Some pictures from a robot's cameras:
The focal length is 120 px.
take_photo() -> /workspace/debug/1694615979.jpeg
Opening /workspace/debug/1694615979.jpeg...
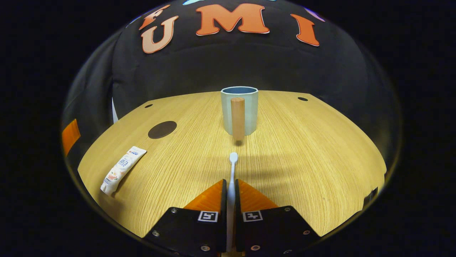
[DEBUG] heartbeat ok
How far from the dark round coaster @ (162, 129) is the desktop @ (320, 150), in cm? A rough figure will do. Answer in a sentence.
It's about 40cm.
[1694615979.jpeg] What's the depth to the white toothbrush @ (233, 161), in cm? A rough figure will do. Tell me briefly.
Around 17cm.
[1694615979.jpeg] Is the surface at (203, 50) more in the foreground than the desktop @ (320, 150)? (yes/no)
no
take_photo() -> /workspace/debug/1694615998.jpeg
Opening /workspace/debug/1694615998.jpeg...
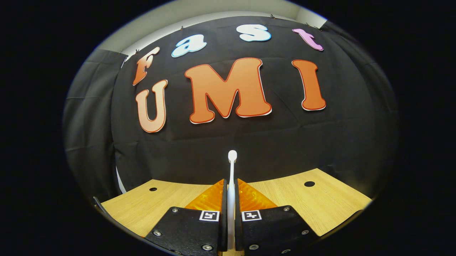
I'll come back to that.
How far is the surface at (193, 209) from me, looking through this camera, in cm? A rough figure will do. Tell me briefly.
Somewhere near 6cm.
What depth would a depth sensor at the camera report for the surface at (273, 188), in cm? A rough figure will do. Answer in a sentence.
I'd estimate 43cm.
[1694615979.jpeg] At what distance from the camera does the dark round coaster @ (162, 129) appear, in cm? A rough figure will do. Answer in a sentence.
I'd say 28cm.
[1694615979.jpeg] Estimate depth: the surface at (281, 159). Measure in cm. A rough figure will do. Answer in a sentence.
It's about 17cm away.
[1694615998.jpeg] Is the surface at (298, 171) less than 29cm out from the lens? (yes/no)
no
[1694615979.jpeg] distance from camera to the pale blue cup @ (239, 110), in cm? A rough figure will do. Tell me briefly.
Looks like 16cm.
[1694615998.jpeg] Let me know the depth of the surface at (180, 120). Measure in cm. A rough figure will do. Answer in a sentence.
The surface at (180, 120) sits about 48cm away.
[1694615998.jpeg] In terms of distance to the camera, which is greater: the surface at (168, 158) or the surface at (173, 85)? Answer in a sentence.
The surface at (168, 158) is farther.
